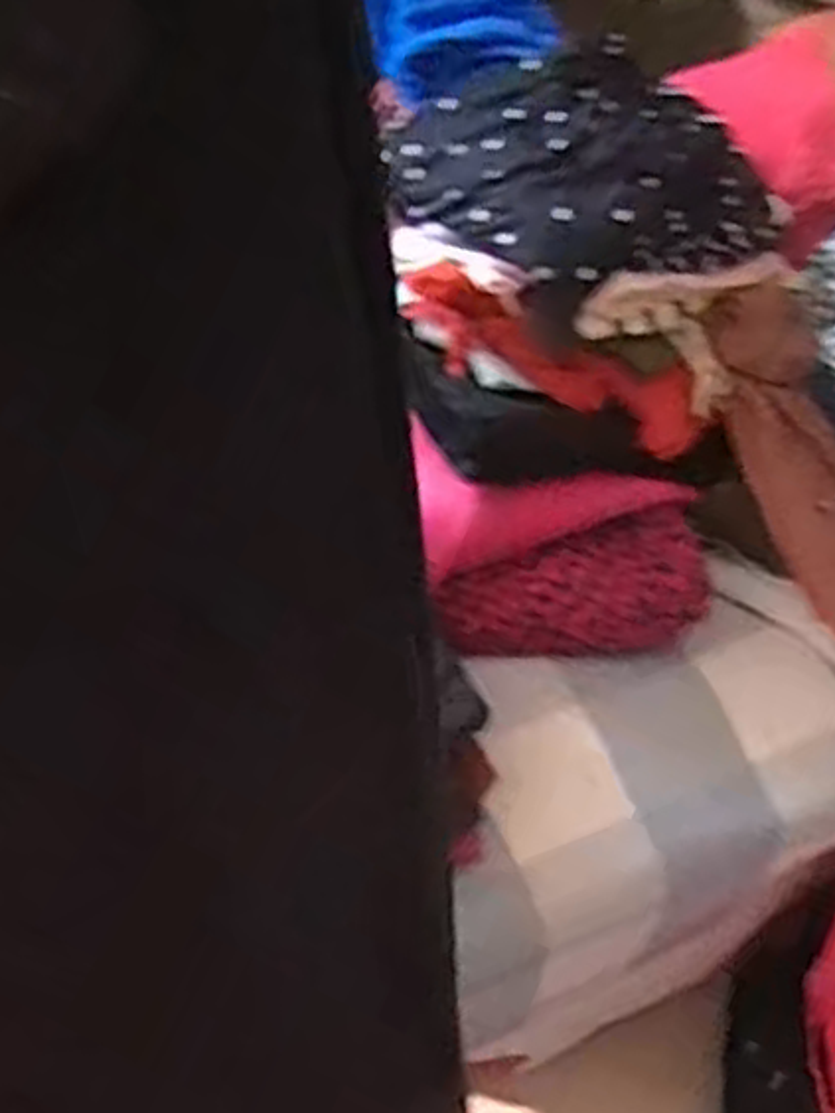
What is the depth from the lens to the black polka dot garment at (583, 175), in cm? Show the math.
Edges: (397, 229), (698, 101)
True span parallel to the image plane ~ 25.5 cm
Span in the image = sqrt((698 - 397)**2 + (229 - 101)**2) = 327 px
Focal length ~ 1250 px
Distance = focal length * true span / span in the image = 1250 * 25.5 / 327 = 97.5 cm
